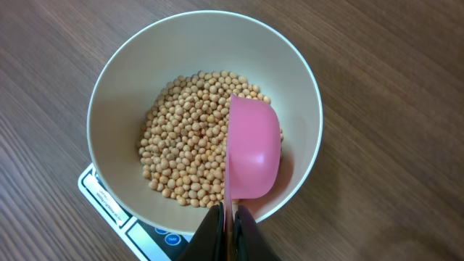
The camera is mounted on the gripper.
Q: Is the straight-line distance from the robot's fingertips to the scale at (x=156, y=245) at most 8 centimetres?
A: No
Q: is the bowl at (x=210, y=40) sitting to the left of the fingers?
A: Yes
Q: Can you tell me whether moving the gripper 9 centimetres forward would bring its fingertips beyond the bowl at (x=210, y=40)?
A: No
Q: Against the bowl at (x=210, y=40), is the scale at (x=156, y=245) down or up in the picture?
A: Down
